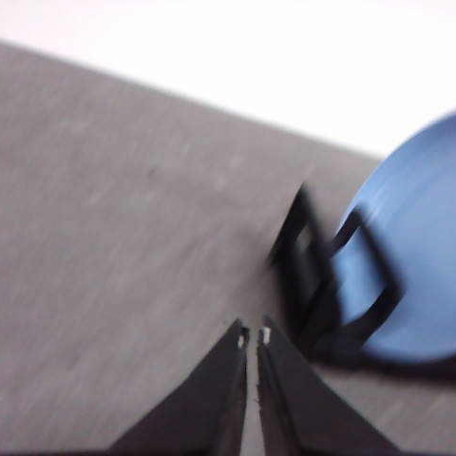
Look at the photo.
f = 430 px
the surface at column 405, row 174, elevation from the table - 103 mm
